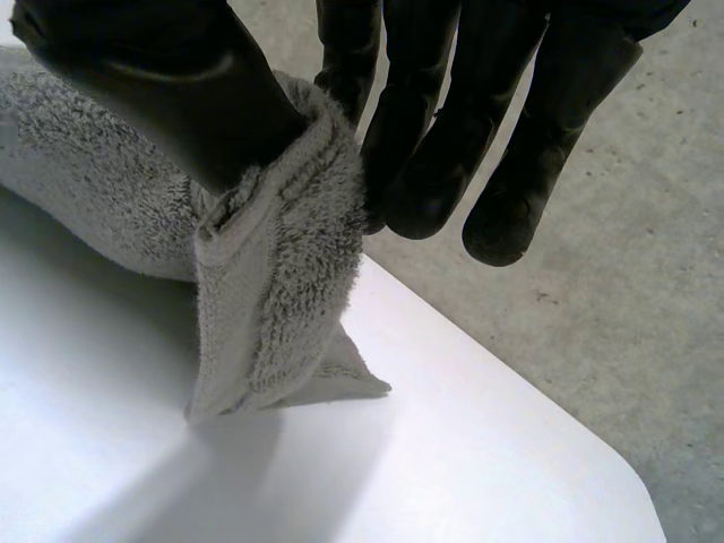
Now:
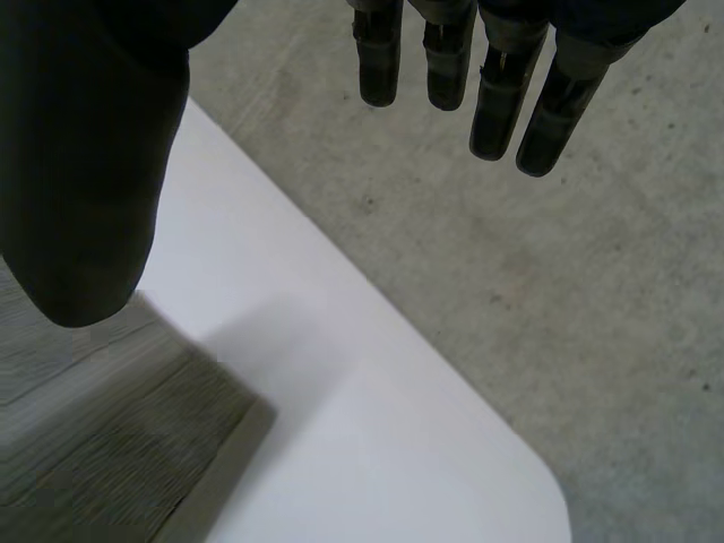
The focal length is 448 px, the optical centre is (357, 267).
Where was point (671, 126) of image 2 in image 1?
[679, 112]
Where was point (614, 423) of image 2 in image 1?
[682, 403]
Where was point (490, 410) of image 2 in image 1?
[554, 405]
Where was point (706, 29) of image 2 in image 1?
[694, 24]
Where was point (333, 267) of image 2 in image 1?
[385, 287]
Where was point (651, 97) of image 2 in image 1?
[655, 90]
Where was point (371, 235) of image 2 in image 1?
[416, 254]
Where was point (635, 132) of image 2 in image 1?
[646, 124]
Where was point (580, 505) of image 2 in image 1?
[664, 492]
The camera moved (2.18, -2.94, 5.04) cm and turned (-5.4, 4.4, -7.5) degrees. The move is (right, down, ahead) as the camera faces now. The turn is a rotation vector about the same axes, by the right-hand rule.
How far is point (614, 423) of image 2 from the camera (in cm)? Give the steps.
Match in image 1: (682, 403)
Lens distortion: small
With the camera's turn undone = (682, 403) rotated by (5.4, -4.4, 7.5) degrees = (609, 388)
Parallax in y = 388 − 423 = -35 px
Pixels from centre = 388 − 267 = 121 px
Depth = (focal length × move down − pixels from centre × move ahead) ÷ parallax = (448 × (-2.94) − 121 × 5.04) ÷ (-35) = (-1317.12 − 609.84) ÷ (-35) = -1926.96 ÷ (-35) = 55.1 cm
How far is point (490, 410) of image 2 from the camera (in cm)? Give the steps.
Match in image 1: (554, 405)
Lens distortion: small
With the camera's turn undone = (554, 405) rotated by (5.4, -4.4, 7.5) degrees = (494, 378)
Parallax in y = 378 − 410 = -32 px
Pixels from centre = 378 − 267 = 111 px
Depth = (focal length × move down − pixels from centre × move ahead) ÷ parallax = (448 × (-2.94) − 111 × 5.04) ÷ (-32) = (-1317.12 − 559.44) ÷ (-32) = -1876.56 ÷ (-32) = 58.6 cm
